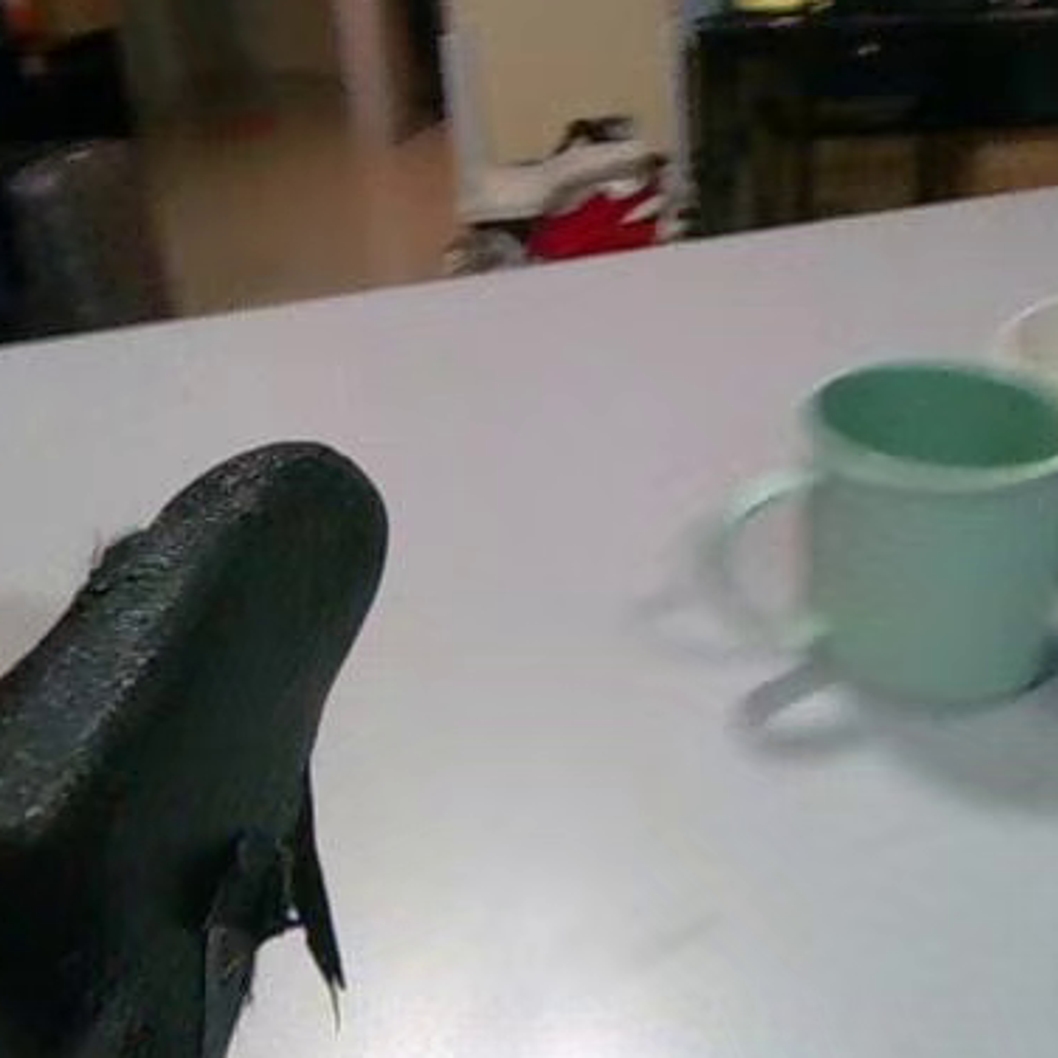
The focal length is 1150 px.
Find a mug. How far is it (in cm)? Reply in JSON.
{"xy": [938, 527], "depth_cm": 31.6}
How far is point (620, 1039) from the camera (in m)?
0.251
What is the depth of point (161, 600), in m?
0.070
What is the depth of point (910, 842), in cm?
29.8
